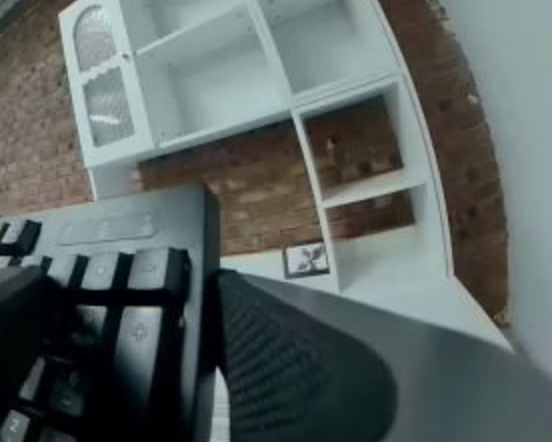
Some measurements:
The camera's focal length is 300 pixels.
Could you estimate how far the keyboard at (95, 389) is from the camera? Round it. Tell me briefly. The keyboard at (95, 389) sits about 3 inches away.
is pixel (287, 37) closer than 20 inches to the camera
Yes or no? No
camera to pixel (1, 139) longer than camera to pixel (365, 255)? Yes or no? Yes
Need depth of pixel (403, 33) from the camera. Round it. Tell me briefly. I'd estimate 38 inches.
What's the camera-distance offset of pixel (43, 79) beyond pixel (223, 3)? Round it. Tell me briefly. That's about 10 inches.
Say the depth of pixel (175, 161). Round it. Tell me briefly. 46 inches, roughly.
